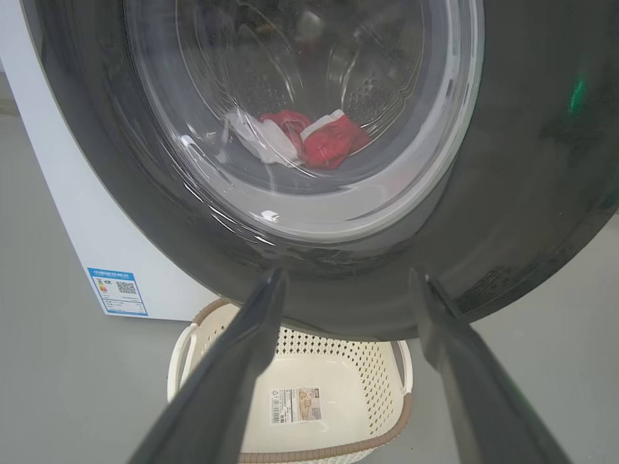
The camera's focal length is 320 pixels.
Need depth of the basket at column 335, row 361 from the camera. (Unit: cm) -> 59.0 cm.
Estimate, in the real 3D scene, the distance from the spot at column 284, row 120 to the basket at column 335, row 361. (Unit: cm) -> 43.7 cm.
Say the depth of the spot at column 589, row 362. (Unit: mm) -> 638 mm.
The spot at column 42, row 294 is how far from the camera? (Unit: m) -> 0.677 m.
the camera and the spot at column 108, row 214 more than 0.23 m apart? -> Yes.
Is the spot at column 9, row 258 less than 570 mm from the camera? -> No.
